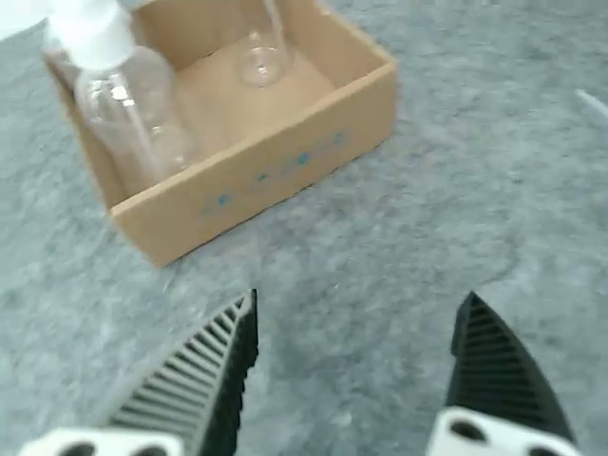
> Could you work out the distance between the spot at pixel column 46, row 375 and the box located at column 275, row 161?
~14.9 centimeters
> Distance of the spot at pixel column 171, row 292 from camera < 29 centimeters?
yes
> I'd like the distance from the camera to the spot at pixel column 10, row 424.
~19.3 centimeters
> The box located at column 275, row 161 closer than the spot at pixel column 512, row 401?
no
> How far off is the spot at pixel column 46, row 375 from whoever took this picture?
~20.2 centimeters
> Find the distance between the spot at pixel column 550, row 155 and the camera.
~21.6 centimeters
